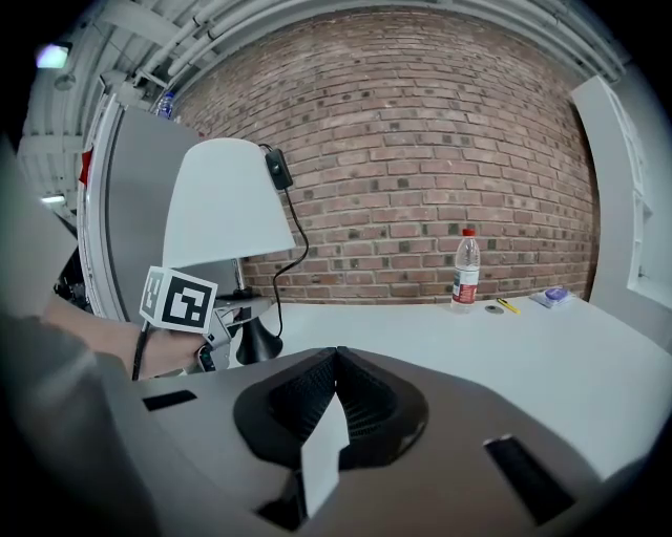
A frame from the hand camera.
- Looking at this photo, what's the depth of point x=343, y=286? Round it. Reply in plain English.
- About 25 inches.
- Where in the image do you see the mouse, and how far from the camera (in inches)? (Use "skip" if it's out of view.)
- skip
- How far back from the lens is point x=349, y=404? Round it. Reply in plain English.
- It's about 3 inches away.
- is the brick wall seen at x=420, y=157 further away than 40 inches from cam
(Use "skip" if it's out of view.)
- No
